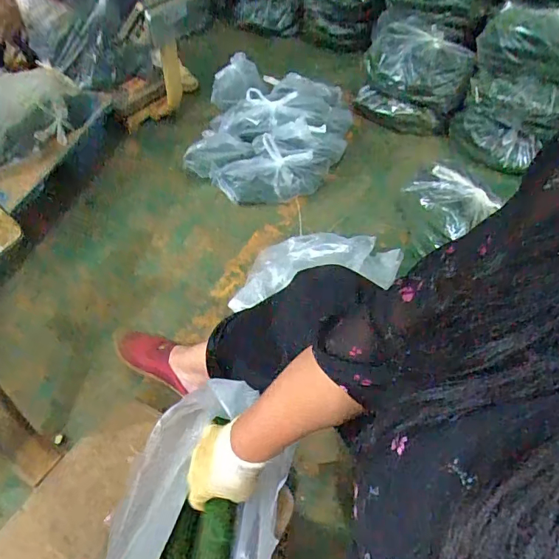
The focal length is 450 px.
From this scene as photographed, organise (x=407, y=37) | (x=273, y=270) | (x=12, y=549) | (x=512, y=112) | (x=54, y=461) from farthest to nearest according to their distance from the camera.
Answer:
(x=407, y=37) > (x=512, y=112) > (x=273, y=270) > (x=54, y=461) > (x=12, y=549)

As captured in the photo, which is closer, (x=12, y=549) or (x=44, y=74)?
(x=12, y=549)

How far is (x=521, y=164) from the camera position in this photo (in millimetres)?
1522

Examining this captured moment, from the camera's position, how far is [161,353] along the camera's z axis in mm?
855

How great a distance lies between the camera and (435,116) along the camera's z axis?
1.669m

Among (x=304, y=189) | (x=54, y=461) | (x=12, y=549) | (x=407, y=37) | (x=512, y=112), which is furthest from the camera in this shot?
(x=407, y=37)

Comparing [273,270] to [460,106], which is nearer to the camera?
[273,270]

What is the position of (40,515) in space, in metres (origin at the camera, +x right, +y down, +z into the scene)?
(-0.326, 0.323, 0.609)

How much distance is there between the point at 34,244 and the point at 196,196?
483 mm

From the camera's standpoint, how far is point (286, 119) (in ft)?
4.251

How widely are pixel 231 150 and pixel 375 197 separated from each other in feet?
1.514

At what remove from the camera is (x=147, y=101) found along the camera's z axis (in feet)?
4.608

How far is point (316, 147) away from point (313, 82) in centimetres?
23.0

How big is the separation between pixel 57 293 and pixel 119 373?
311 millimetres

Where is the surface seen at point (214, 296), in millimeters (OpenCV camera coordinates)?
(-148, 40, 1021)

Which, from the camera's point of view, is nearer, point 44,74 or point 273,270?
point 273,270

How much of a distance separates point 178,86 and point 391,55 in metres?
0.768

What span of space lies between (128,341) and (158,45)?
84.6cm

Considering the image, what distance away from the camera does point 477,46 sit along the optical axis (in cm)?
170.6

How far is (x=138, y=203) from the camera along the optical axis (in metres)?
1.163

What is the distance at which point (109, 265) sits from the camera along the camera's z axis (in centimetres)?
106.2

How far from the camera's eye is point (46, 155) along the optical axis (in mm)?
1069

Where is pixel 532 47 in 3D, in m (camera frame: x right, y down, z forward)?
(0.832, -0.762, 1.464)
